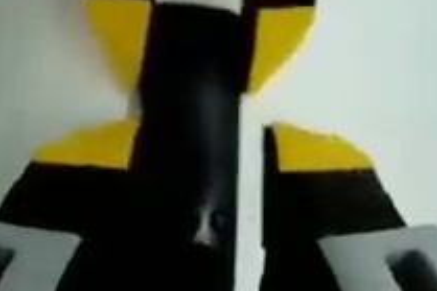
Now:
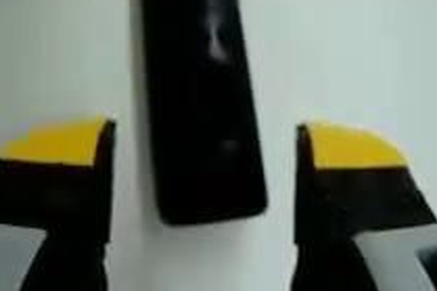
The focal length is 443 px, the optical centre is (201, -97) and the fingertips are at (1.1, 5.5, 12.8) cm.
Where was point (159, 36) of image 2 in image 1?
[149, 202]
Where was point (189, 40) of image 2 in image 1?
[178, 222]
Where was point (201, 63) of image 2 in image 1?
[188, 244]
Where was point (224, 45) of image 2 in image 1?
[214, 227]
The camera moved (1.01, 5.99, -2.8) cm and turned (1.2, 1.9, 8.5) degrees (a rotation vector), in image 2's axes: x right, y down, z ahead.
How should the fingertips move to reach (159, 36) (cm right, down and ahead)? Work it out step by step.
Same point in image 1: (149, 202)
Lens distortion: too large to triangulate
Depth by eye ≈ 16.0 cm
Right of the camera ≈ -1.5 cm
Down from the camera ≈ 5.0 cm
Offset = (right, down, depth) - fingertips = (-1.5, 5.0, 16.0) - (1.1, 5.5, 12.8) = (-2.6, -0.5, 3.2) cm
Between the fingers? no
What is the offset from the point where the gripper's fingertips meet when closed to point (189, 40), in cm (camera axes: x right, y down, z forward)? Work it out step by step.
Same point in image 1: (178, 222)
Lens distortion: too large to triangulate
Depth by eye ≈ 15.7 cm
Right of the camera = (x - centre x) · depth / focal length = (189 - 201) · 15.7 / 443 = -0.4 cm
Down from the camera = (y - centre y) · depth / focal length = (40 - (-97)) · 15.7 / 443 = 4.9 cm
Offset = (right, down, depth) - fingertips = (-0.4, 4.9, 15.7) - (1.1, 5.5, 12.8) = (-1.5, -0.6, 2.9) cm
Between the fingers? no
